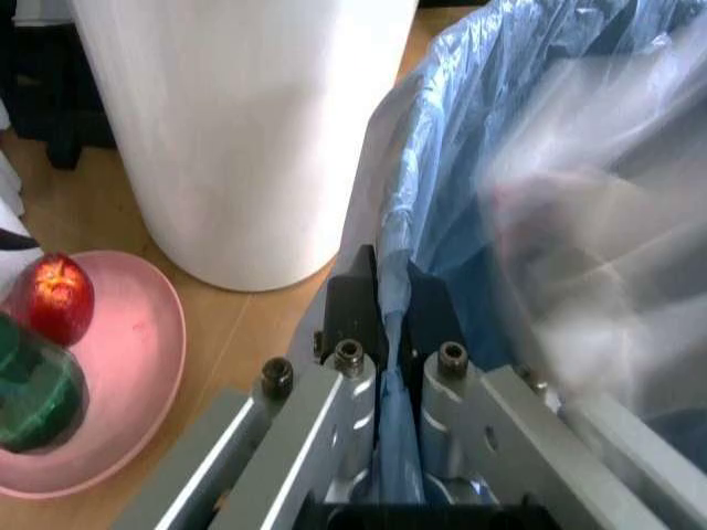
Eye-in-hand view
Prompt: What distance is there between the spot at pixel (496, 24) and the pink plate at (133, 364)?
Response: Best guess: 17.2 inches.

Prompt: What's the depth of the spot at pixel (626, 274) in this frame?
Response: The camera is 8.1 inches from the spot at pixel (626, 274).

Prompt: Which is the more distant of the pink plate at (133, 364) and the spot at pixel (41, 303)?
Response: The pink plate at (133, 364) is the farther one.

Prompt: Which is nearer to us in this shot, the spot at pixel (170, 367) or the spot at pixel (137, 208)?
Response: The nearer one is the spot at pixel (170, 367).

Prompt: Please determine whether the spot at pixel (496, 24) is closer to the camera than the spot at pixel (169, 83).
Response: yes

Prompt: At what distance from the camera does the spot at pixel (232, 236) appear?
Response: It's roughly 16.2 inches from the lens.

